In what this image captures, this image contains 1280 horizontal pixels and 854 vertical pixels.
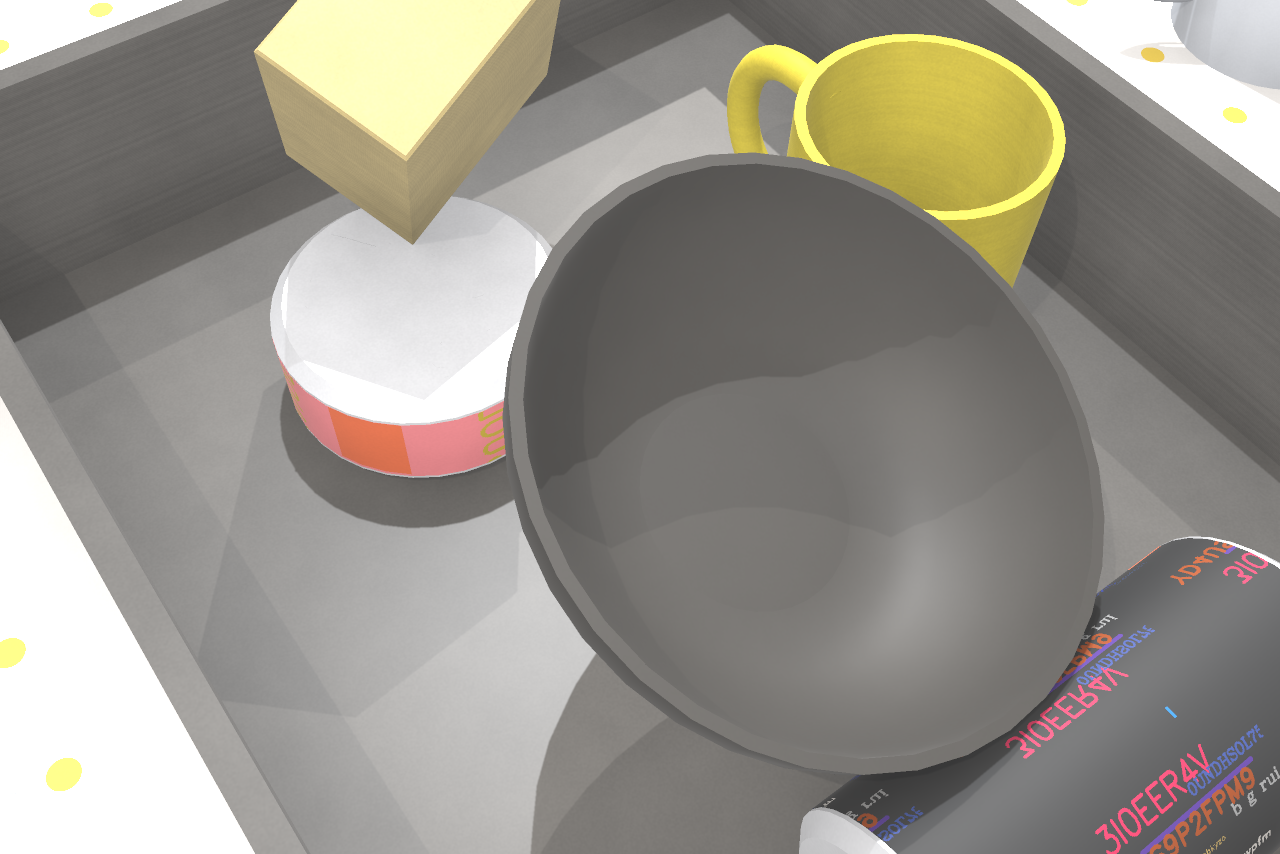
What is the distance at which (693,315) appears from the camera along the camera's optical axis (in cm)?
31.9

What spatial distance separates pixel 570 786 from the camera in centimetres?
32.5

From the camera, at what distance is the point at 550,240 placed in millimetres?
429

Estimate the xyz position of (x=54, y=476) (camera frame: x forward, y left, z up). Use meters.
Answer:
(0.289, 0.130, -0.011)

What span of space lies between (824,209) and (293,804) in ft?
0.639

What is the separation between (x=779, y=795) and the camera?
32.5 centimetres

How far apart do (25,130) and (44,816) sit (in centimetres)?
79.2

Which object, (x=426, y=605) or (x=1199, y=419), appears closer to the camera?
(x=426, y=605)

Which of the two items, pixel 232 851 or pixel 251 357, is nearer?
pixel 232 851

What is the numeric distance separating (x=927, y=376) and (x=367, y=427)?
0.149 m

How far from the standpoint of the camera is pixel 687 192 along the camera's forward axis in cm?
29.8

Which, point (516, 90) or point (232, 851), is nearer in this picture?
point (232, 851)

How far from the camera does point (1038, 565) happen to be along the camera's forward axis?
0.301m

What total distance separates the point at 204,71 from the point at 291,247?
0.198 feet

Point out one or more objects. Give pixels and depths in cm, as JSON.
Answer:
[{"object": "can", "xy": [406, 336], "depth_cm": 36.1}]

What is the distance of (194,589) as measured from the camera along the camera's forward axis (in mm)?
354

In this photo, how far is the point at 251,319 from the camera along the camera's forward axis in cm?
40.8

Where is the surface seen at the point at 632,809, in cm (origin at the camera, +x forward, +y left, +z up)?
(32.2, 0.2, -9.4)
